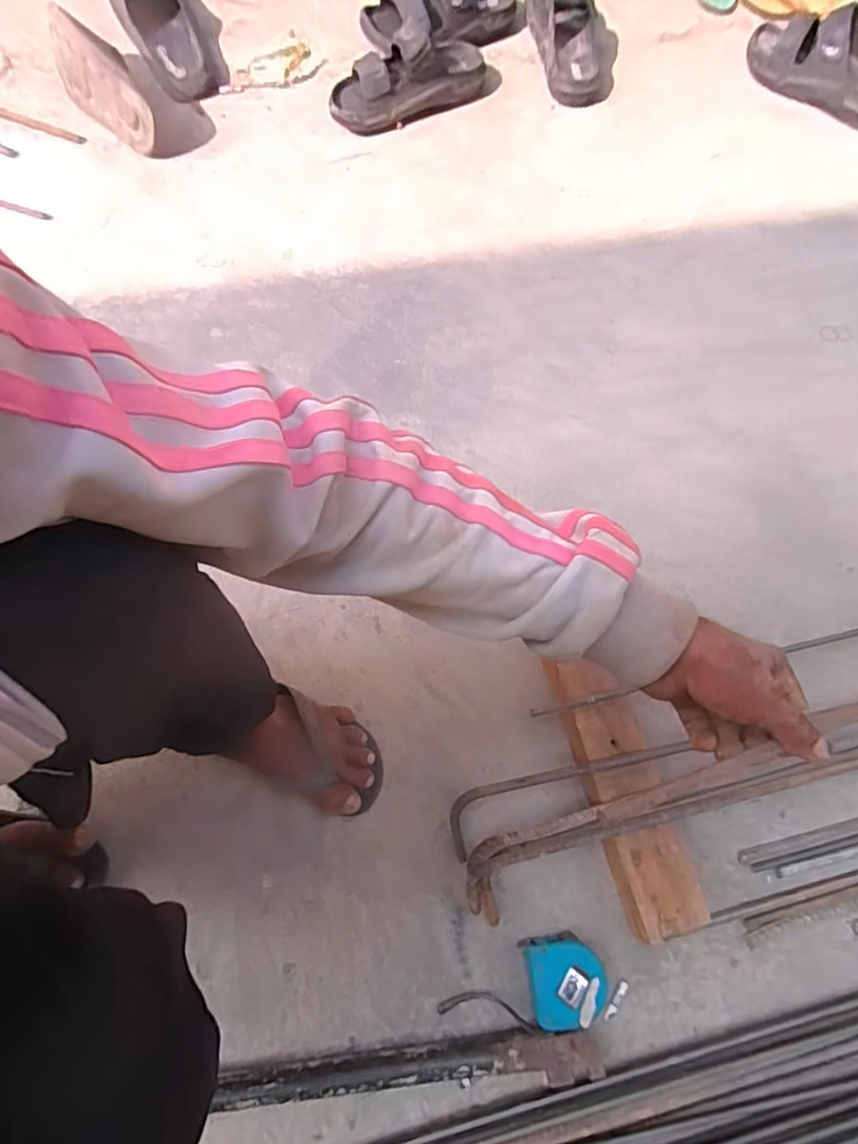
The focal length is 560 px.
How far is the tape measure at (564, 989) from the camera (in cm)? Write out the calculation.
Edge pixels: (560, 933), (576, 1031)
True size ≈ 10.3 cm
Apparent size = sqrt((576 - 560)^2 + (1031 - 933)^2) = 99 px
Depth = focal length * true size / apparent size = 560 * 10.3 / 99 = 58.3 cm
